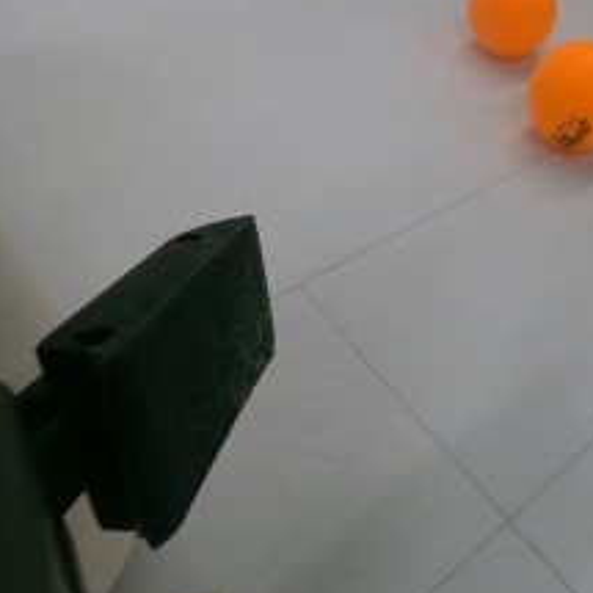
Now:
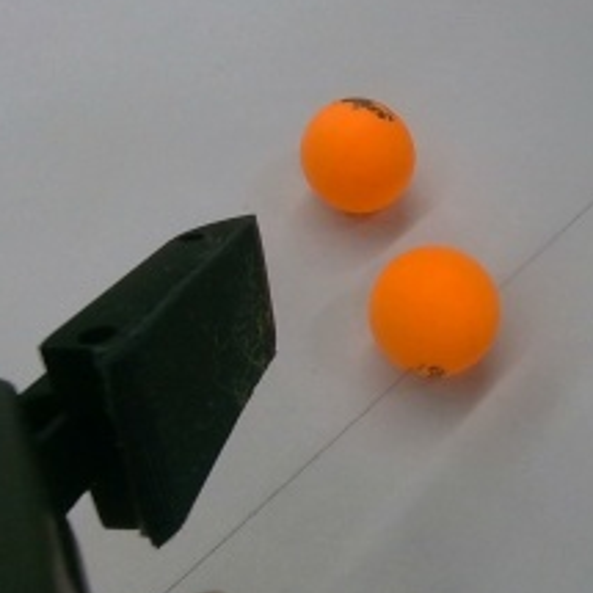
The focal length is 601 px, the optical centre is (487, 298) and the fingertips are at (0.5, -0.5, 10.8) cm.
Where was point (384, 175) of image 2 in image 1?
[535, 19]
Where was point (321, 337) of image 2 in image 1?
[476, 128]
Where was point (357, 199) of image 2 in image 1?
[510, 42]
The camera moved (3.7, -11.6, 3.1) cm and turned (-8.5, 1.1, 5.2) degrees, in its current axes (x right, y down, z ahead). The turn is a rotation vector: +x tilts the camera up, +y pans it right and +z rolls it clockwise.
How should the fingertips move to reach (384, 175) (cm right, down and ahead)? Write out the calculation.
Same point in image 1: (535, 19)
Lens distortion: small
Corrected for the turn = (535, 19) rotated by (8.5, -1.1, -5.2) degrees = (495, -101)
Disparity in y = -101 − 175 = -276 px
Pixels from centre = -101 − 298 = -399 px
Depth = (focal length × move down − pixels from centre × move ahead) / disparity = (601 × (-11.6) − (-399) × 3.1) / (-276) = (-6971.6 − (-1236.9)) / (-276) = -5734.7 / (-276) = 20.8 cm
Right of the camera = (x − centre x) × depth / focal length = (384 − 487) × 20.8 / 601 = -3.6 cm
Down from the camera = (y − centre y) × depth / focal length = (175 − 298) × 20.8 / 601 = -4.3 cm
Offset = (right, down, depth) − fingertips = (-3.6, -4.3, 20.8) − (0.5, -0.5, 10.8) = (-4.1, -3.8, 10.0) cm
Would closing now pinch that exact spot? no
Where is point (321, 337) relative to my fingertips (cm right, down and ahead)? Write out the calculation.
Same point in image 1: (476, 128)
Lens distortion: small
Corrected for the turn = (476, 128) rotated by (8.5, -1.1, -5.2) degrees = (443, 29)
Disparity in y = 29 − 337 = -308 px
Pixels from centre = 29 − 298 = -269 px
Depth = (focal length × move down − pixels from centre × move ahead) / disparity = (601 × (-11.6) − (-269) × 3.1) / (-308) = (-6971.6 − (-833.9)) / (-308) = -6137.7 / (-308) = 19.9 cm
Right of the camera = (x − centre x) × depth / focal length = (321 − 487) × 19.9 / 601 = -5.5 cm
Down from the camera = (y − centre y) × depth / focal length = (337 − 298) × 19.9 / 601 = 1.3 cm
Offset = (right, down, depth) − fingertips = (-5.5, 1.3, 19.9) − (0.5, -0.5, 10.8) = (-6.0, 1.8, 9.1) cm
Would closing now pinch that exact spot? no
